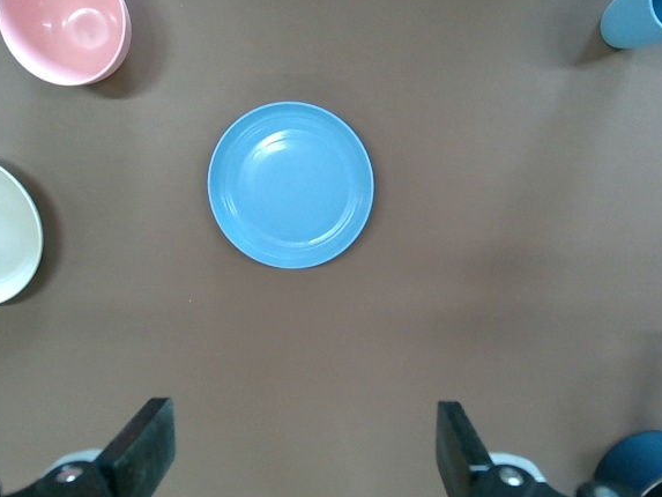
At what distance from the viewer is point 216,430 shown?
62.9cm

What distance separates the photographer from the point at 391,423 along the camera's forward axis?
62.2 centimetres

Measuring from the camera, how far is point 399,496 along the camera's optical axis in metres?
0.645

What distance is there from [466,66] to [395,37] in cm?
9.1

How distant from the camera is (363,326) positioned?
0.594 meters

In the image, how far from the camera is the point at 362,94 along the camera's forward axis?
537 millimetres

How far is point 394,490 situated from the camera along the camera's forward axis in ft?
2.111

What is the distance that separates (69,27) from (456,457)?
0.618m

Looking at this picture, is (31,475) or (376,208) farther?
(31,475)

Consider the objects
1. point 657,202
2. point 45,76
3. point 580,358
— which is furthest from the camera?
point 580,358

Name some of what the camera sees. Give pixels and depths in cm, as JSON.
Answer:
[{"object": "blue plate", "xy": [290, 186], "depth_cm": 55.6}]

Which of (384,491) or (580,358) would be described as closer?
(580,358)

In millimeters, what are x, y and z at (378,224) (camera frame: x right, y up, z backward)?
(60, 30, -567)

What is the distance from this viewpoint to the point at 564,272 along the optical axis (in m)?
0.574

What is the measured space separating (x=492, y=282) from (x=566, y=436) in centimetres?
25.6

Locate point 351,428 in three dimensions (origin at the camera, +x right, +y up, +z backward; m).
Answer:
(0.029, -0.252, -0.624)

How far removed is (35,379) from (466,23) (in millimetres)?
728

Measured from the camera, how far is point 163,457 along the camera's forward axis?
0.143 m
